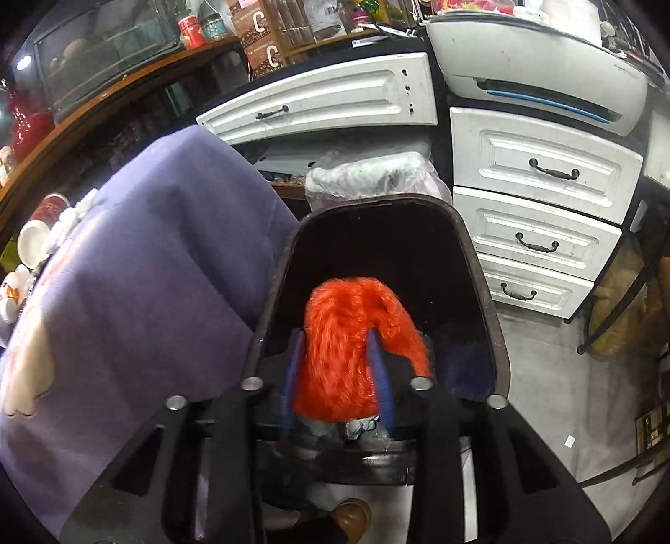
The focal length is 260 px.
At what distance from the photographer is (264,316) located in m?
0.235

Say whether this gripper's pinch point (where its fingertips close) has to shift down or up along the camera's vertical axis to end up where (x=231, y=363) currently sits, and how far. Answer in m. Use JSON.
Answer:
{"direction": "down", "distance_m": 0.038}

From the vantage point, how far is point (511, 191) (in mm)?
417

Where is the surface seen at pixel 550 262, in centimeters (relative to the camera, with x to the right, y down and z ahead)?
(51.3, -2.1, 45.4)

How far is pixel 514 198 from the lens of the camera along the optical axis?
0.421m

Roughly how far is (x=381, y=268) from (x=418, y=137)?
1.074ft

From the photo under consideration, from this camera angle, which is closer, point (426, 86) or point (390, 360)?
point (390, 360)

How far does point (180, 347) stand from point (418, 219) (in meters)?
0.300

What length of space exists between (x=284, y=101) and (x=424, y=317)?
0.575m

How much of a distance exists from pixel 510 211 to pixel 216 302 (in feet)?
1.804

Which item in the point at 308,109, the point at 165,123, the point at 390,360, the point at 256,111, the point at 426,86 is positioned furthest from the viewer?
the point at 165,123

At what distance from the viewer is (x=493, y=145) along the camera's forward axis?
374 mm

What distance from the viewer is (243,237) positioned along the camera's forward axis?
0.769ft

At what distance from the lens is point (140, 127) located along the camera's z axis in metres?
1.410

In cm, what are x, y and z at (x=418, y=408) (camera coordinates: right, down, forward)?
(2.6, 4.3, 6.9)

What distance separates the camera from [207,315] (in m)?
0.166

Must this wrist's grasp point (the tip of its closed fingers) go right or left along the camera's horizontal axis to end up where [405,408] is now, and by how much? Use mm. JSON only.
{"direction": "right", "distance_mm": 20}

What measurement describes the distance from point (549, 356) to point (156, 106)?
254.9 cm

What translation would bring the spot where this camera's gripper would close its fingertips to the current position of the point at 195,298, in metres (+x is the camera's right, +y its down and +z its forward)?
(-0.096, -0.018, 0.026)

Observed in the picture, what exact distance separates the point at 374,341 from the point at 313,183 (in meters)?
0.613

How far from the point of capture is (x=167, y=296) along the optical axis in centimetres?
12.9

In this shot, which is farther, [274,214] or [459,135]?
[459,135]

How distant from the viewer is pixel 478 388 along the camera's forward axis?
0.176 metres

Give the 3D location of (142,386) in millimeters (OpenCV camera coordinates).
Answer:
(-105, 63, 100)

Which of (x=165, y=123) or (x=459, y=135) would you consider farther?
(x=165, y=123)

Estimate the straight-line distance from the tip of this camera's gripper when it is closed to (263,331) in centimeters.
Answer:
11.6

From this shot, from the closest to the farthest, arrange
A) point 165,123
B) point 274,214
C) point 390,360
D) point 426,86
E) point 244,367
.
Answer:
point 390,360, point 244,367, point 274,214, point 426,86, point 165,123
